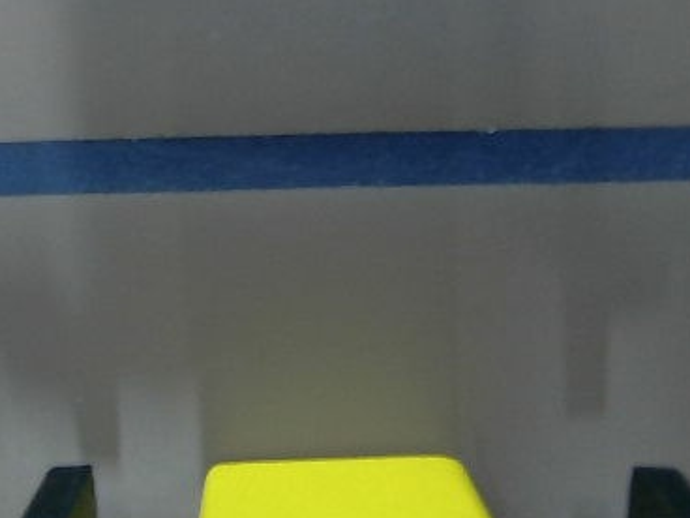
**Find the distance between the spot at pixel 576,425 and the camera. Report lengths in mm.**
183 millimetres.

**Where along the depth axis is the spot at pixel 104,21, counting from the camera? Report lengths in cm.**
15.7 centimetres.

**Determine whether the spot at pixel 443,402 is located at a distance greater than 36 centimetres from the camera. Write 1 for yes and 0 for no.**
0

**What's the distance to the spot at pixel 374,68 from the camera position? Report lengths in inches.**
6.4 inches.

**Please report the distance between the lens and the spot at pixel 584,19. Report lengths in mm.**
165 millimetres.

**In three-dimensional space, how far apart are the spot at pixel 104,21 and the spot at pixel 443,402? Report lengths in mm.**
99 millimetres.

